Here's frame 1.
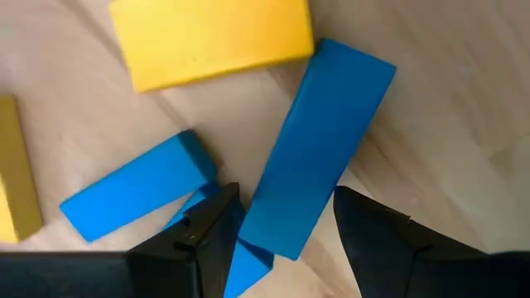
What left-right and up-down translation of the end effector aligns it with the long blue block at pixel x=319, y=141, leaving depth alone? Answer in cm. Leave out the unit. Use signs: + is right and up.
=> 0.9, 2.6
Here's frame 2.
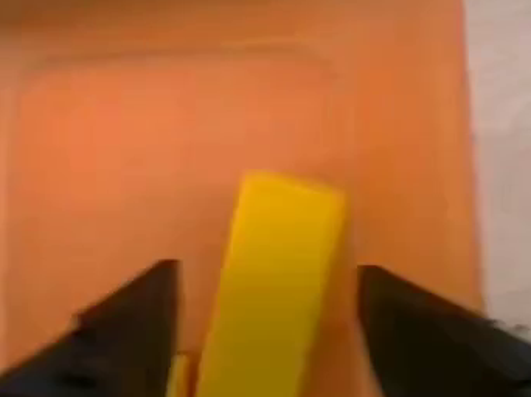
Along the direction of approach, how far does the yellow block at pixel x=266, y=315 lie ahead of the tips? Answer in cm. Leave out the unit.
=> 0.5
